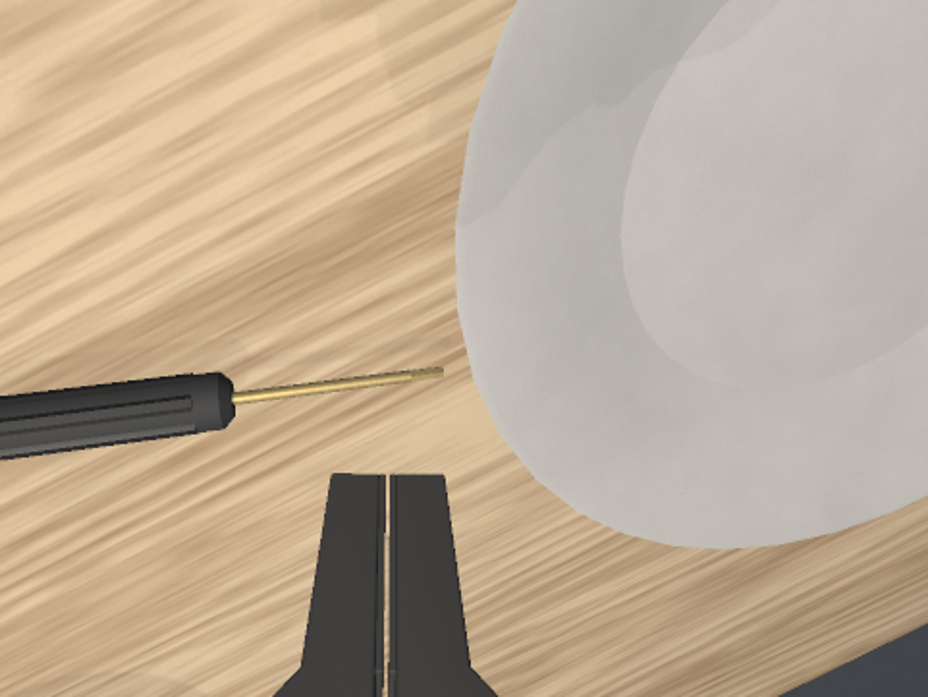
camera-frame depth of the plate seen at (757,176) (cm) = 19.0
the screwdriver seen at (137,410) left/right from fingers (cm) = left 6.7
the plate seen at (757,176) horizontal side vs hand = right
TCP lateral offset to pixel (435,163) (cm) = right 1.2
